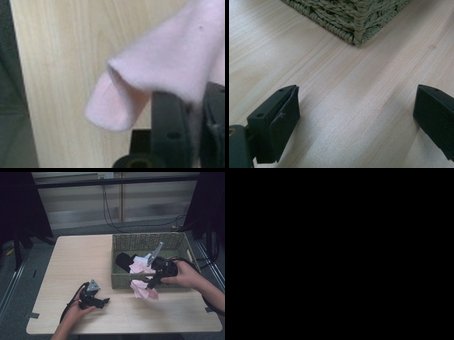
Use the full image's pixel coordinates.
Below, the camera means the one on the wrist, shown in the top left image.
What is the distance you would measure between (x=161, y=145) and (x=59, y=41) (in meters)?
0.21

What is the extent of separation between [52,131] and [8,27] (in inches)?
6.52

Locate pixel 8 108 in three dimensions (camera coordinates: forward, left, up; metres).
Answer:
(0.389, 0.111, -0.028)

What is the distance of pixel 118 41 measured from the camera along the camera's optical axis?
253 millimetres

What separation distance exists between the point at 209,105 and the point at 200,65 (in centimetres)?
2.0

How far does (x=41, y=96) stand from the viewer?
0.885 feet

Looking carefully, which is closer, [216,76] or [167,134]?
[167,134]

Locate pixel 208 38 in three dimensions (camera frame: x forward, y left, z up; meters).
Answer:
(0.112, -0.032, 0.015)

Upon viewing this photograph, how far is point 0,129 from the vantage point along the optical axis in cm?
38.3

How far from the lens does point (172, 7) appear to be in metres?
0.24

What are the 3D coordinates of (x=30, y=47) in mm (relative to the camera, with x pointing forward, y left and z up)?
(280, 63, 28)

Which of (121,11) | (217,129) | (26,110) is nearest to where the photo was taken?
(217,129)

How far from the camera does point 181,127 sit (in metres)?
0.08

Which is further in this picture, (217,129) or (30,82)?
(30,82)

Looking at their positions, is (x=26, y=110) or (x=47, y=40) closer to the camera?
(x=47, y=40)

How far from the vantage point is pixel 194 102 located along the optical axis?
10.1 centimetres

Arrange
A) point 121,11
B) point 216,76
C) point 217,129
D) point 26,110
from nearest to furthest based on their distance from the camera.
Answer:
1. point 217,129
2. point 216,76
3. point 121,11
4. point 26,110

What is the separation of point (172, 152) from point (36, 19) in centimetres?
22.7

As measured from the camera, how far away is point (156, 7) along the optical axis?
0.25 metres

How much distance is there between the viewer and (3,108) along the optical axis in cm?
38.8

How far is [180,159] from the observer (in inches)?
3.01
